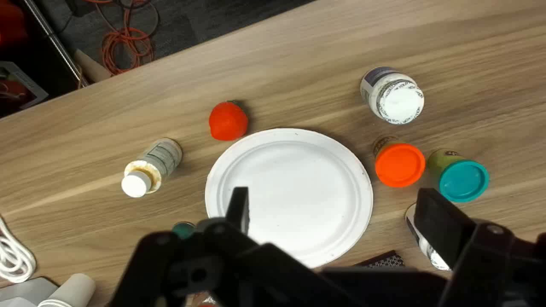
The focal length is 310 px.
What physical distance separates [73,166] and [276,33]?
13.02 inches

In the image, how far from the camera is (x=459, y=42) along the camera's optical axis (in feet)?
1.108

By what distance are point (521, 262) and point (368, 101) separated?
0.742 feet

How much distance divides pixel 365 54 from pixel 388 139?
0.337ft

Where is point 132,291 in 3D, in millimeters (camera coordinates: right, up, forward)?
(-39, -37, 85)

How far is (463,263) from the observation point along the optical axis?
0.090 m

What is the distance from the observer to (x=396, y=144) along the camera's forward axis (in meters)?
0.335

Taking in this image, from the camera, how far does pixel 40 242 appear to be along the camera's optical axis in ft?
1.622

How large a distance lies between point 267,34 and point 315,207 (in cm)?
23.2

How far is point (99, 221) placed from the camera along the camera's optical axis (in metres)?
0.470

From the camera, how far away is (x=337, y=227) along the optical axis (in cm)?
43.7

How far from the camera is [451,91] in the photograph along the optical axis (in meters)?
0.358

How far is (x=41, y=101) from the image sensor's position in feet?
4.379

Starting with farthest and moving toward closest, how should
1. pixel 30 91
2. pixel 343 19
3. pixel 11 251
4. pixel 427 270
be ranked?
pixel 30 91 > pixel 11 251 > pixel 427 270 > pixel 343 19

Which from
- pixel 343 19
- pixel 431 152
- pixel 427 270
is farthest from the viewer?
pixel 427 270

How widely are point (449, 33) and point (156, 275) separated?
1.209ft

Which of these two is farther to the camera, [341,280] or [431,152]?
[431,152]

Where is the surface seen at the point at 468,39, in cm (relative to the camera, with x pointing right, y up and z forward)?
(20.8, 12.4, 33.6)

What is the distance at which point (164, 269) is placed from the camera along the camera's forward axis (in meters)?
0.093

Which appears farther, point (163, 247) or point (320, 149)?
point (320, 149)

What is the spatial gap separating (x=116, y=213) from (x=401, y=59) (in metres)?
0.436

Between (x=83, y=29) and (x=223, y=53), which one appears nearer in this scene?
(x=223, y=53)

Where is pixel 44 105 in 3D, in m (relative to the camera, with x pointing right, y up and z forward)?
(-0.296, 0.064, 0.402)
